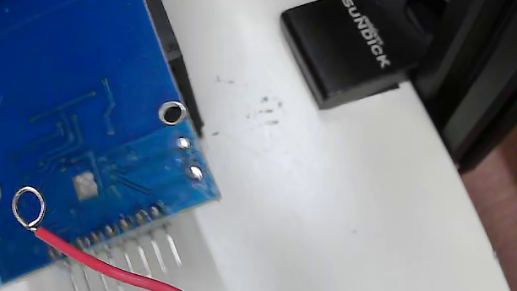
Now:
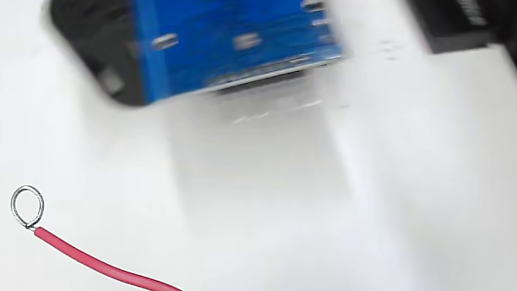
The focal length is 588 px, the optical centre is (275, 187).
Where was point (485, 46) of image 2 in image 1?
[395, 87]
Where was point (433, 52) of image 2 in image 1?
[325, 106]
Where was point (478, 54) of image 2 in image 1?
[386, 97]
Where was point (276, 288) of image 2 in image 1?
out of view
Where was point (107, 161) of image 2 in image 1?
out of view
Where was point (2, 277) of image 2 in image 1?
out of view
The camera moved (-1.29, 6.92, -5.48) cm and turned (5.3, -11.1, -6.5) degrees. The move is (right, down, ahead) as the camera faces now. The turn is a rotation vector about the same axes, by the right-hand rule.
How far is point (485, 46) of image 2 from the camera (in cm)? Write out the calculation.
In image 1: (395, 87)
Lens distortion: too large to triangulate
Depth ≈ 30.7 cm
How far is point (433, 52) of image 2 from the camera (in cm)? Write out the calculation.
In image 1: (325, 106)
Lens distortion: too large to triangulate
Depth ≈ 30.9 cm
